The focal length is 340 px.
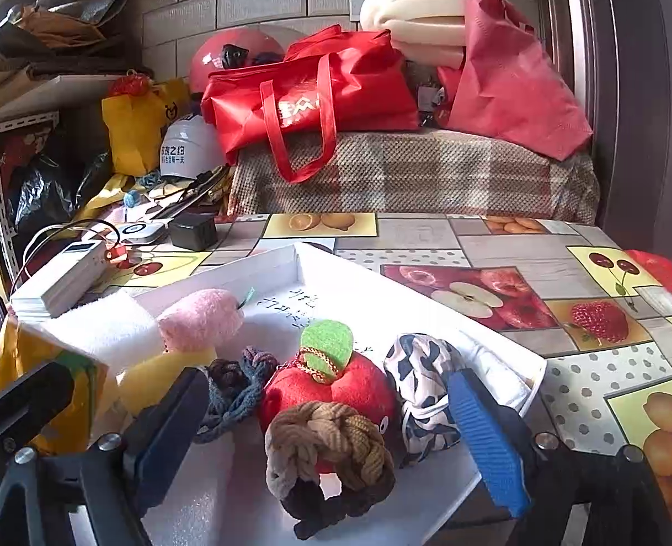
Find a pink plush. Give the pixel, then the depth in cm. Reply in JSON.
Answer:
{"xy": [200, 318], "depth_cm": 20.5}

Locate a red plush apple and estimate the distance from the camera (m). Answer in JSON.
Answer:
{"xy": [332, 385], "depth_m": 0.155}

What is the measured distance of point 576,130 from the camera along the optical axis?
17.79 inches

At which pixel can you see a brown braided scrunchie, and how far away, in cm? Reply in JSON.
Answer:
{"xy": [329, 447], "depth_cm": 11.3}

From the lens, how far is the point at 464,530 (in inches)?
4.77

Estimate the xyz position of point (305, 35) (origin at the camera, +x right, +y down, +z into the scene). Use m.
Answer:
(-0.069, -0.572, 0.674)

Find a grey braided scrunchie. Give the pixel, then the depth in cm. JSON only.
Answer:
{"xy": [236, 390], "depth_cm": 15.7}

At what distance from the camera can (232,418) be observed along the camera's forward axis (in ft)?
0.46

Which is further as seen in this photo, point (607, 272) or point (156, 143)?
point (156, 143)

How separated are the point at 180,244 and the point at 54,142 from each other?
2.575 ft

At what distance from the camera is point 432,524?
0.12m

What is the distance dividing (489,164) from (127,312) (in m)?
0.59

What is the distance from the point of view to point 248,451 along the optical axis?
165 mm

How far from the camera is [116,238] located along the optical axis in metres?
0.44

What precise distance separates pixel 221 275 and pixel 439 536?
25.6cm

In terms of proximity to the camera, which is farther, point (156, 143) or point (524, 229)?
point (156, 143)

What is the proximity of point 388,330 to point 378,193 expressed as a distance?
41.2 cm

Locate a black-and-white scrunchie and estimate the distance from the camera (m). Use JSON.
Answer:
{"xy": [421, 390], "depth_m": 0.140}

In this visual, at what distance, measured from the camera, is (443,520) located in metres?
0.10

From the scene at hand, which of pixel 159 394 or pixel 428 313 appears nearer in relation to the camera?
pixel 159 394

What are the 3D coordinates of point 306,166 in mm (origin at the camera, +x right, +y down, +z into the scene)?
(-51, -186, 575)

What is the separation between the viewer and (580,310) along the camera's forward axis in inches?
10.79
